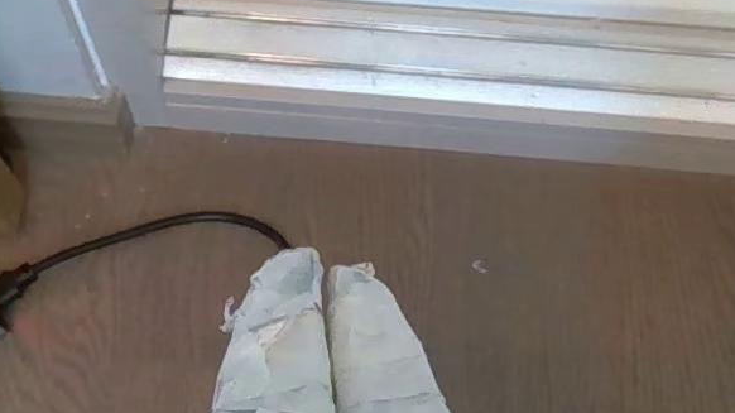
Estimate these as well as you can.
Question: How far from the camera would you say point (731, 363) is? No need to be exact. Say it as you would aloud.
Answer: seventy-three centimetres

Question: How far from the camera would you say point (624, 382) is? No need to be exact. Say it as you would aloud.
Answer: seventy-two centimetres

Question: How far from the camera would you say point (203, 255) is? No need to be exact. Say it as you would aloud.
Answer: seventy-two centimetres

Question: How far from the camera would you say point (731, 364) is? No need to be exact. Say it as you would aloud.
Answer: seventy-three centimetres

